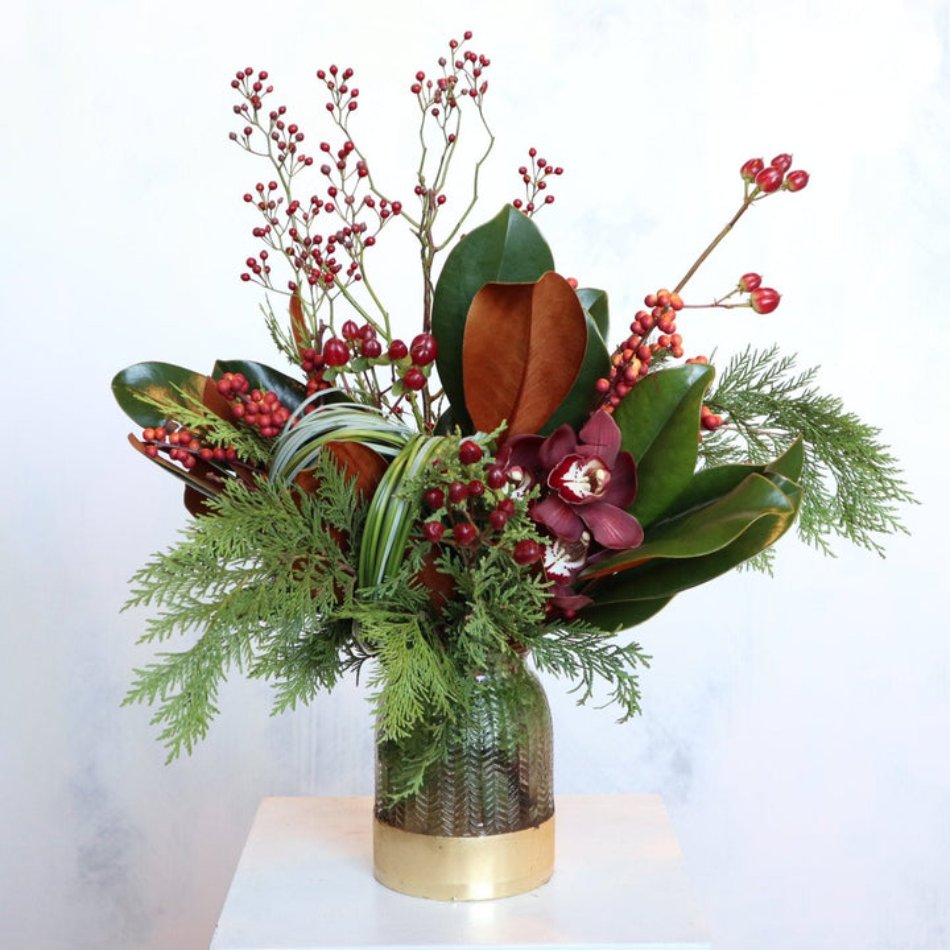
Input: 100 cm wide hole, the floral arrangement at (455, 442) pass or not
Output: Yes.
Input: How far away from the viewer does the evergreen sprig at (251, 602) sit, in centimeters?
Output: 122.1 cm.
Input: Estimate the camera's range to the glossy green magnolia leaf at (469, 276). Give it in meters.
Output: 1.313 m.
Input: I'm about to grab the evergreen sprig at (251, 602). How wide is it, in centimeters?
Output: 13.1 cm.
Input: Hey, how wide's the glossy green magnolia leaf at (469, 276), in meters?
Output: 0.063 m.
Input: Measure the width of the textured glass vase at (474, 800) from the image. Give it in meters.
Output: 0.133 m.
